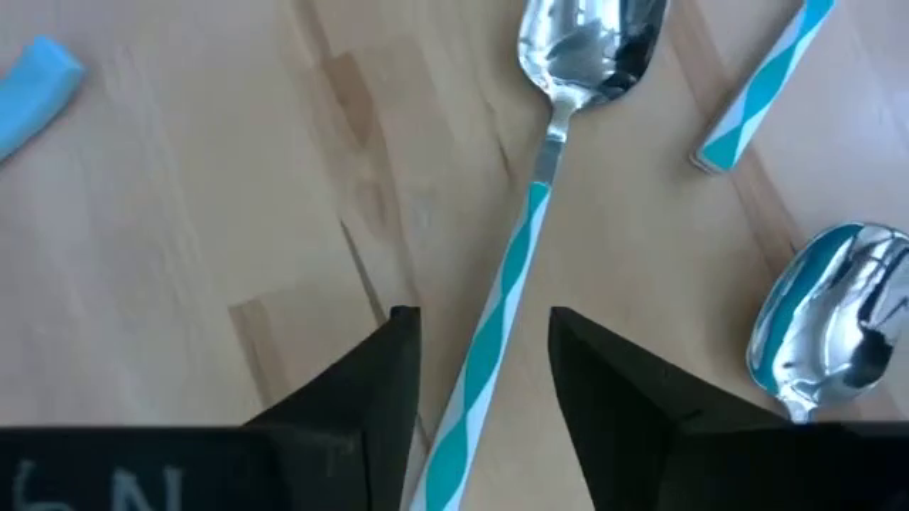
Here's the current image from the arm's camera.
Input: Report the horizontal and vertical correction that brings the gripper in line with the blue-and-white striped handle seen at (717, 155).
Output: 68mm right, 35mm up.
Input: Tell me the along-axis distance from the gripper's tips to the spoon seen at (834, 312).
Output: 17mm.
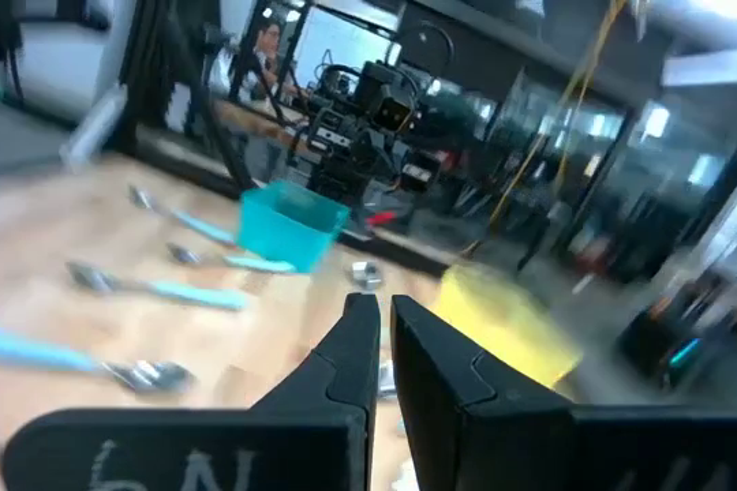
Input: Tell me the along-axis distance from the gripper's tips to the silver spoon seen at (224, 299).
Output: 298mm.
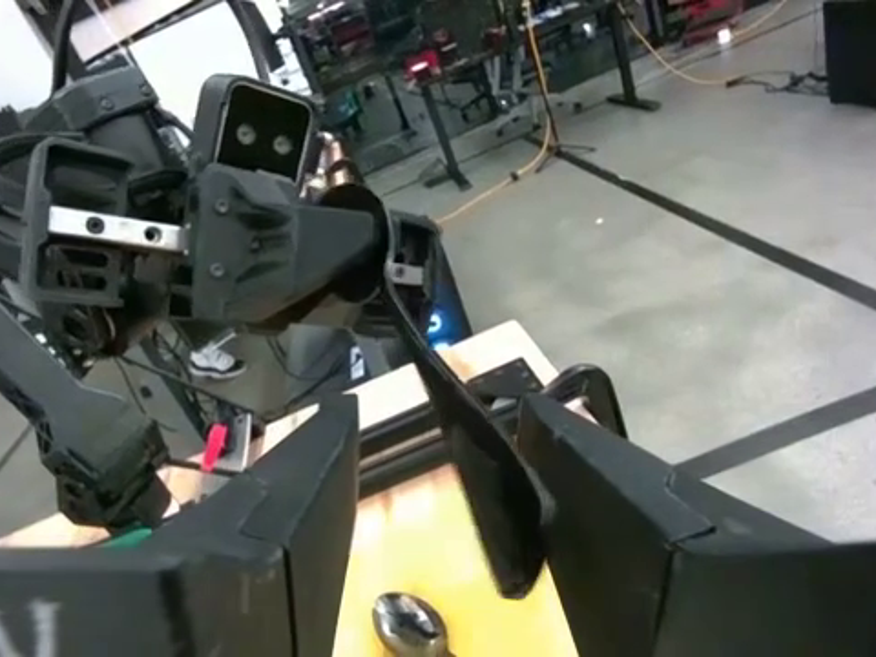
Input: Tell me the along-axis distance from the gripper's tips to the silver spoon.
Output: 187mm.
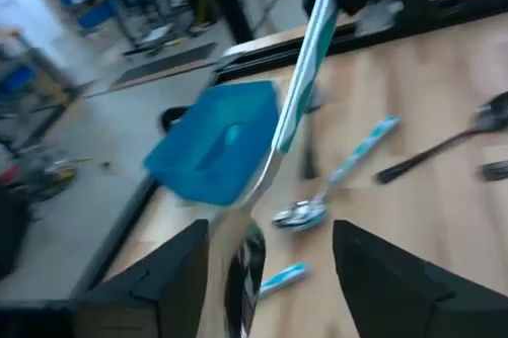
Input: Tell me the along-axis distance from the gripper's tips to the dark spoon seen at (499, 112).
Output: 231mm.
